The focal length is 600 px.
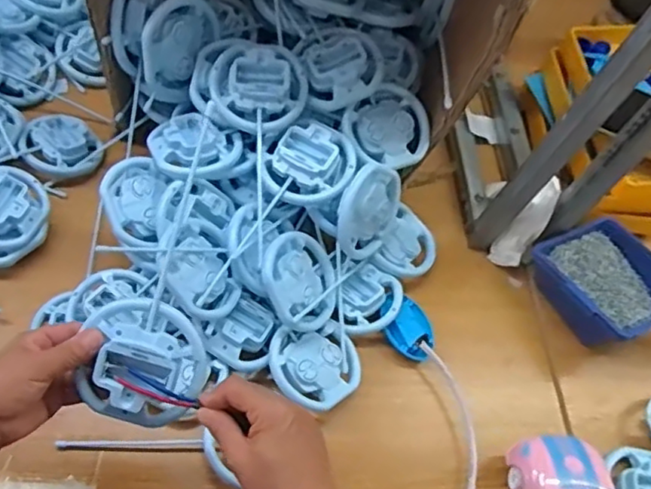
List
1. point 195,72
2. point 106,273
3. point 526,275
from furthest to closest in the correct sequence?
point 526,275, point 195,72, point 106,273

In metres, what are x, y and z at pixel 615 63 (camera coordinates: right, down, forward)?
(0.231, -0.143, 0.581)

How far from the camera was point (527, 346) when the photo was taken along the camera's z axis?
74.2 centimetres

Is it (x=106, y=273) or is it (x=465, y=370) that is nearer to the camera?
(x=106, y=273)

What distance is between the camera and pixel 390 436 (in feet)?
2.09

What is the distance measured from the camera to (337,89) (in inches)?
27.55

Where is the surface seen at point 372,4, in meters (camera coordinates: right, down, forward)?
(0.045, -0.271, 0.765)

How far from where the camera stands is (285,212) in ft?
2.27

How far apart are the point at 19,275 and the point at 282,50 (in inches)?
15.66

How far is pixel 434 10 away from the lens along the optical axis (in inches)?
30.86

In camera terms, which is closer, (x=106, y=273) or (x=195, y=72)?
(x=106, y=273)

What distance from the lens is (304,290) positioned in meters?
0.64

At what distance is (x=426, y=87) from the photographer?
0.80 m

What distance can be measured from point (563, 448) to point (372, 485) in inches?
7.06

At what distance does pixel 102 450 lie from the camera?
0.56 meters

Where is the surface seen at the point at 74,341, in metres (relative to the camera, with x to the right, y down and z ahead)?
(-0.193, 0.073, 0.429)

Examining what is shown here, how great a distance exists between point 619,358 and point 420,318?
0.816ft

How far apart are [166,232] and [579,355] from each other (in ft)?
1.61

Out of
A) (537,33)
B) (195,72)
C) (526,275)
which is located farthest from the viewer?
(537,33)

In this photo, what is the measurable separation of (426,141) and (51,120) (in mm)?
458

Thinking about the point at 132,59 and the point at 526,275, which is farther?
the point at 526,275

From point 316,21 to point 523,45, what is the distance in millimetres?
555

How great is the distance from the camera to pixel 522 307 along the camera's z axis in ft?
2.50
